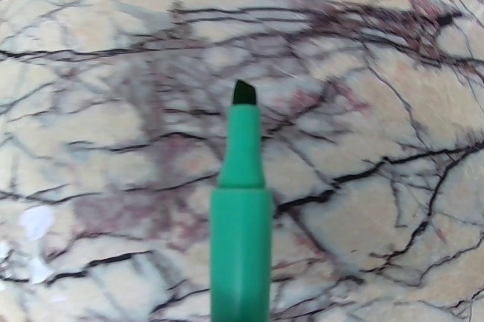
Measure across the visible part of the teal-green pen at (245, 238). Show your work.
Real size: about 1.2 cm
Edges: (210, 238), (270, 238)
Size in the image = 270 - 210 = 60 px
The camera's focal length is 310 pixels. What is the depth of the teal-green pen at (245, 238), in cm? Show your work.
Depth = focal length * real size / size in the image = 310 * 1.2 / 60 = 6.2 cm
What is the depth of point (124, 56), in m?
0.21
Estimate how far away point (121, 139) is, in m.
0.20
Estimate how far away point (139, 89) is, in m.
0.21
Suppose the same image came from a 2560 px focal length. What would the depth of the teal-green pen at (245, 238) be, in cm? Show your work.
Depth = focal length * real size / size in the image = 2560 * 1.2 / 60 = 51.2 cm
